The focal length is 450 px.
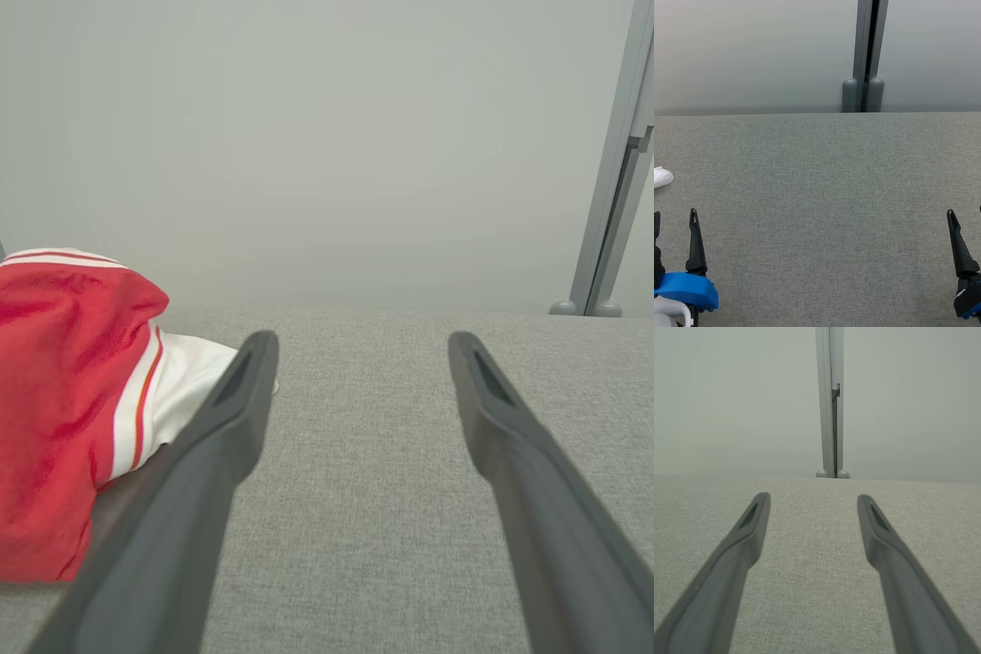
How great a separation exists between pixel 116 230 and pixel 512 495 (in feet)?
2.630

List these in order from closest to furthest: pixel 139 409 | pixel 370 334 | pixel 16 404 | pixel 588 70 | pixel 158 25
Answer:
pixel 16 404 < pixel 139 409 < pixel 370 334 < pixel 588 70 < pixel 158 25

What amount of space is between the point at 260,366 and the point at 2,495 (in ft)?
0.547

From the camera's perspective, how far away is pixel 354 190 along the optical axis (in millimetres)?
641

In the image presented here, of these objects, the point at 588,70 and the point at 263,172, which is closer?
the point at 588,70

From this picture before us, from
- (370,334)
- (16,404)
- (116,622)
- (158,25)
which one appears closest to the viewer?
(116,622)

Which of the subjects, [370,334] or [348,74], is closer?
[370,334]

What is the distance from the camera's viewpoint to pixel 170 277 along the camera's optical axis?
0.779 m

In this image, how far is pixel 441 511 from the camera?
216 mm

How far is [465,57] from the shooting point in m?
0.526

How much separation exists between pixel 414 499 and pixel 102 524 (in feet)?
0.508

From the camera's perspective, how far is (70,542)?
20.1 cm

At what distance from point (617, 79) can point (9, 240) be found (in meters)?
0.966

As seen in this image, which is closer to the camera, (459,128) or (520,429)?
(520,429)

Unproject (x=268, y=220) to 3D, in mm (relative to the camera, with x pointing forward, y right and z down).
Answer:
(690, -88, -163)

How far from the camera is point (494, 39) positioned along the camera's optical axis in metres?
0.509

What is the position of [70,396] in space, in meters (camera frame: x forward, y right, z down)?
(0.245, -0.132, 0.036)

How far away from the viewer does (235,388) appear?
91 millimetres

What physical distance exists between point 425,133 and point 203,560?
0.609 meters

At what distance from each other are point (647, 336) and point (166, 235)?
0.677 metres

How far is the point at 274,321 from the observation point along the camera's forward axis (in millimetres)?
418

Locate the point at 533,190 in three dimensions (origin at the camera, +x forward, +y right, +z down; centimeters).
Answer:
(58.7, 28.7, -19.0)

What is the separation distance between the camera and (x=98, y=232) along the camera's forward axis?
76.3 centimetres
